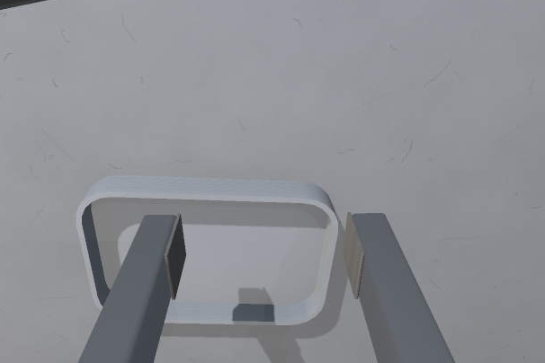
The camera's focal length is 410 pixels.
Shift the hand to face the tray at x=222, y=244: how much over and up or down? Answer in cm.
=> left by 2 centimetres; down by 4 centimetres
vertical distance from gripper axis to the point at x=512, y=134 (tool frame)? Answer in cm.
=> up by 2 centimetres
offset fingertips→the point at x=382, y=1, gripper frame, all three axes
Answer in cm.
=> right by 5 centimetres; up by 8 centimetres; forward by 5 centimetres
